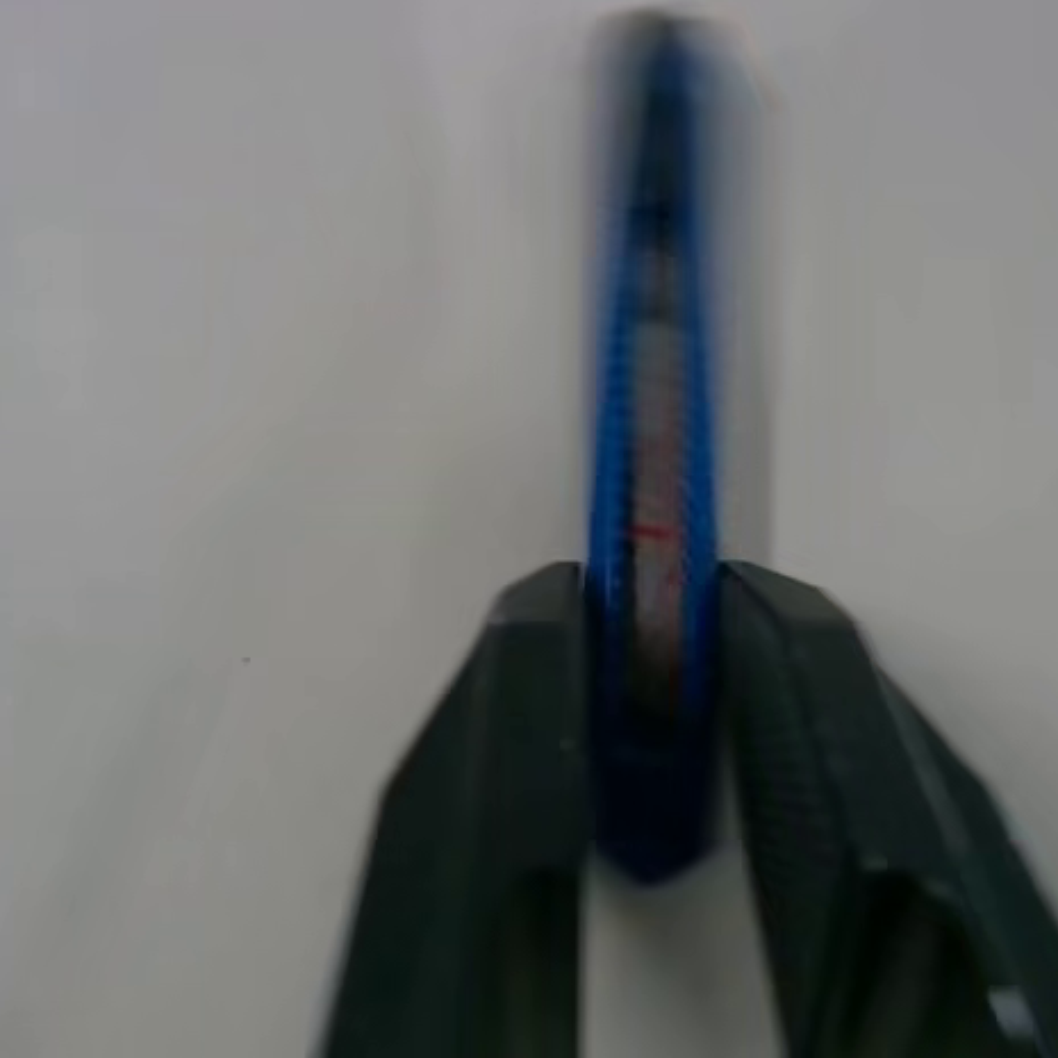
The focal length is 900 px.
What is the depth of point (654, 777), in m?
0.089
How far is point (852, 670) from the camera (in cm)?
7.1
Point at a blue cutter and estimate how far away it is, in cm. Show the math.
Pixel: (654, 422)
Endpoints: (592, 450), (713, 450)
Apparent span = 713 - 592 = 121 px
True span: about 1.3 cm
Depth = focal length * true span / apparent span = 900 * 1.3 / 121 = 9.7 cm
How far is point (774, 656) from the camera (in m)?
0.075
